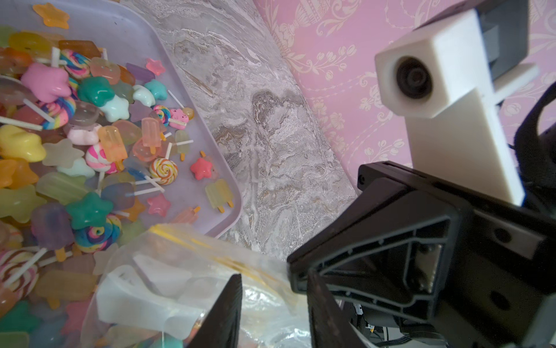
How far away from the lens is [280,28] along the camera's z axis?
1.883 feet

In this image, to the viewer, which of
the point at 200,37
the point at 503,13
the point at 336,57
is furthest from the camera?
the point at 336,57

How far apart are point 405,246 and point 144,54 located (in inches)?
12.16

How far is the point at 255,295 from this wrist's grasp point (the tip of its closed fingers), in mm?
18

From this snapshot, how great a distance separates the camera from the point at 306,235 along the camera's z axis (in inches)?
13.19

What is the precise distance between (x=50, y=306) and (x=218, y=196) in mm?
142

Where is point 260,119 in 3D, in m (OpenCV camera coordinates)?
(-0.028, -0.089, 0.358)

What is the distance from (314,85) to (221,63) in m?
0.33

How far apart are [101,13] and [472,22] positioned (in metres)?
0.32

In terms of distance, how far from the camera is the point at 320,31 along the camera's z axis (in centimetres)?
52.7

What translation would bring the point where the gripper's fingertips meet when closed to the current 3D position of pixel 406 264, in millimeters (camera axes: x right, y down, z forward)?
(70, -3, 9)

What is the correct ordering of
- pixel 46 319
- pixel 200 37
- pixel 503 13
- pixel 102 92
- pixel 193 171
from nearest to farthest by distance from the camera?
pixel 503 13, pixel 46 319, pixel 102 92, pixel 193 171, pixel 200 37

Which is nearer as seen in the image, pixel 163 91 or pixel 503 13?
pixel 503 13

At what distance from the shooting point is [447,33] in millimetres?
71

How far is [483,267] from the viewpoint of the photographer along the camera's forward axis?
92 mm

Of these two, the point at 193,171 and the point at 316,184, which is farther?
the point at 316,184

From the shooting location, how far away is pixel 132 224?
0.17m

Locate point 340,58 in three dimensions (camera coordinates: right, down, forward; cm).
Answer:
(17.4, -28.4, 52.4)

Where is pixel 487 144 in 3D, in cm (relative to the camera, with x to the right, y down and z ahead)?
(9.4, -1.1, 8.6)

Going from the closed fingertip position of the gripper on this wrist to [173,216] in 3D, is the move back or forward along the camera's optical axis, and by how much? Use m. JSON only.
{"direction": "forward", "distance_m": 0.098}

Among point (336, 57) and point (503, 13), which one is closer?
point (503, 13)

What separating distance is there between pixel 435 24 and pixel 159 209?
0.23 m

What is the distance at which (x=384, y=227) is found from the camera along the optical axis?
3.78 inches

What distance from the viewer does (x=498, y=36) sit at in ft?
0.23

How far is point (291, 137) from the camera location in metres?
0.41

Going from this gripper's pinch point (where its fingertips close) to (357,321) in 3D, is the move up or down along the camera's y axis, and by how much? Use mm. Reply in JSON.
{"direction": "down", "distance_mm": 190}

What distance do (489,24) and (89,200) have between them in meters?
0.22
